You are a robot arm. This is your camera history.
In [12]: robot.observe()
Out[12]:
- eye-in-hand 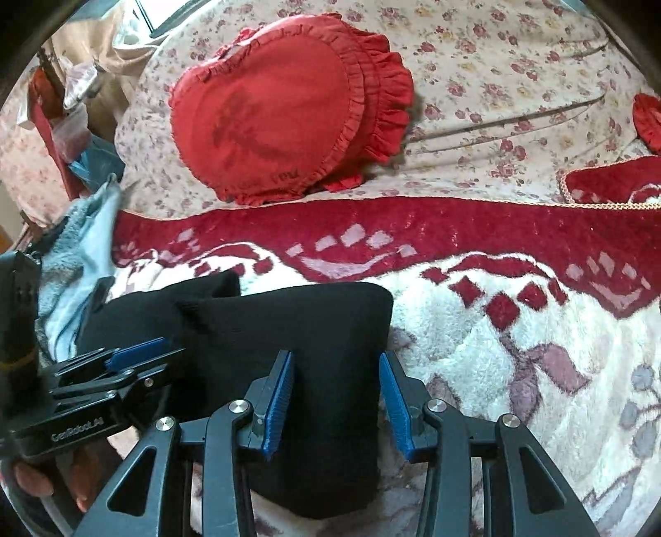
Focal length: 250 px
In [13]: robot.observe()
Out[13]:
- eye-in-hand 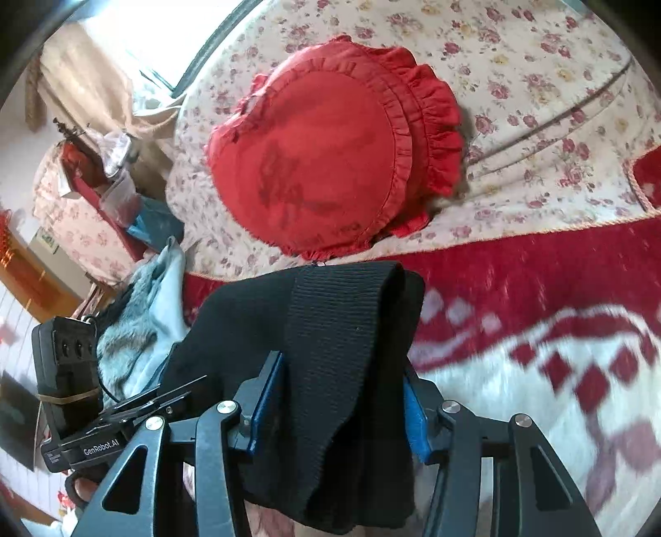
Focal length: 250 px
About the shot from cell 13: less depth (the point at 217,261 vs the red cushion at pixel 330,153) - The red cushion at pixel 330,153
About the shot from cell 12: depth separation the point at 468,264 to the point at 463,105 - 3 in
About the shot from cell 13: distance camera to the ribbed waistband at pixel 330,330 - 4 in
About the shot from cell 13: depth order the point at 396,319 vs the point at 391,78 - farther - The point at 391,78
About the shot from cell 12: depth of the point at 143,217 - 18 in
